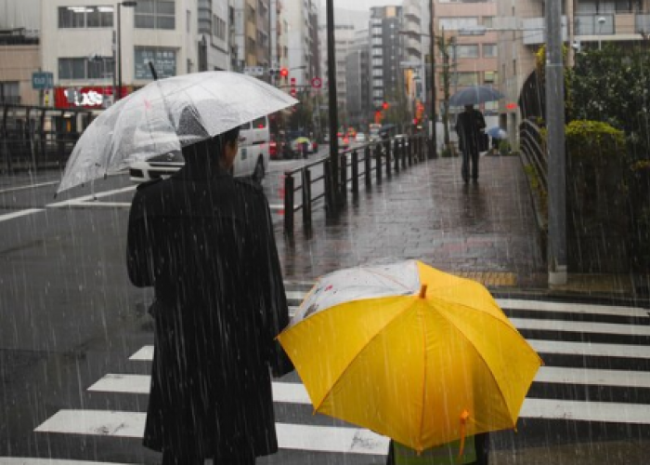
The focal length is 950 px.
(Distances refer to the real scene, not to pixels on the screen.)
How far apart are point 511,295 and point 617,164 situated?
7.26ft

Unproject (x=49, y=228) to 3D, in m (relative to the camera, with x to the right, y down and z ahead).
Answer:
(-4.56, -0.07, 15.72)

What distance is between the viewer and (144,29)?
6078 cm

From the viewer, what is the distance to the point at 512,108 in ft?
209

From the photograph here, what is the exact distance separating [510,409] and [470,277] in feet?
25.9

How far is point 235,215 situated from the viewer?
10.9 feet

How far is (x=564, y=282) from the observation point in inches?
411

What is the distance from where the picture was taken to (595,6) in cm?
5175

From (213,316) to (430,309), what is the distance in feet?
3.09

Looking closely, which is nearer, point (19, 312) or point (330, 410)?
point (330, 410)

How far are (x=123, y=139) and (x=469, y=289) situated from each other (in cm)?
156

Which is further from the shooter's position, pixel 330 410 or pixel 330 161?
pixel 330 161

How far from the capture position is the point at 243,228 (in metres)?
3.33

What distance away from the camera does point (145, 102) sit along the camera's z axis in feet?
12.2

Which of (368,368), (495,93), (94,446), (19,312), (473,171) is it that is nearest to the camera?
(368,368)

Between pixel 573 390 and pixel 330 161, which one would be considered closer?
pixel 573 390

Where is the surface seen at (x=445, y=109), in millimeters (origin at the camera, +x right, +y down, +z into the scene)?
(6382, -6530, 50375)

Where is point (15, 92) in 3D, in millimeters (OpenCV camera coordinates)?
(-19597, -8843, 60062)

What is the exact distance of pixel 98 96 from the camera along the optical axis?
5678 cm

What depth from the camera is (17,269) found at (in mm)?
11758

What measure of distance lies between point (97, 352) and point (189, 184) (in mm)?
4955

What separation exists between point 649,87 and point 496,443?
563 inches

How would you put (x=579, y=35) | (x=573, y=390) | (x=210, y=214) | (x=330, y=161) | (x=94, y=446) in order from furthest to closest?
(x=579, y=35) → (x=330, y=161) → (x=573, y=390) → (x=94, y=446) → (x=210, y=214)
